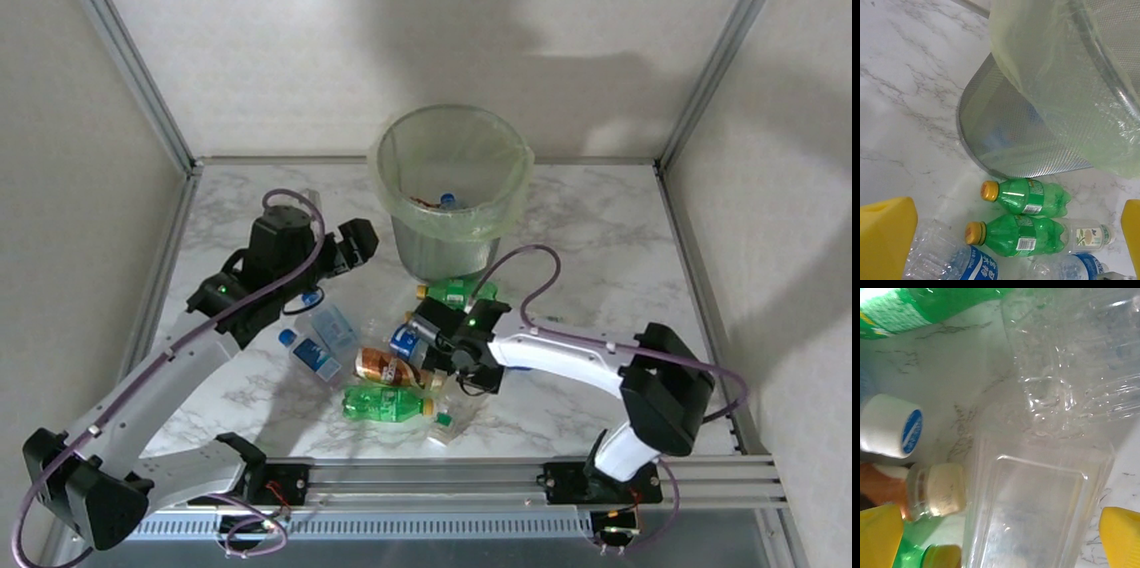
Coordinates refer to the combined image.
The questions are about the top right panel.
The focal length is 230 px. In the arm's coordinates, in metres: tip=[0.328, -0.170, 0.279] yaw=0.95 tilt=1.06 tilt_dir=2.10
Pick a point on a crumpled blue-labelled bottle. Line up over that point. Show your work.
Crumpled blue-labelled bottle: pixel (948, 263)
Where the gripper would land: (899, 225)
Gap right in the image ≈ 0.068 m
Gap up in the image ≈ -0.047 m
Image right, in the arm's axes = (cos(yaw), sin(yaw)) = (cos(0.95), sin(0.95)) = (0.582, 0.813)
Image up, in the arm's axes = (-sin(yaw), cos(yaw)) = (-0.813, 0.582)
Move = gap right × image right + gap up × image up = 0.068 × (0.582, 0.813) + (-0.047) × (-0.813, 0.582) = (0.078, 0.028) m
Goal = tip + move = (0.328, -0.170) + (0.078, 0.028) = (0.406, -0.142) m
Distance to move = √(0.078² + 0.028²) = 0.083 m
Lined up to begin with (within 0.02 m)? 0.083 ≥ 0.02, so no
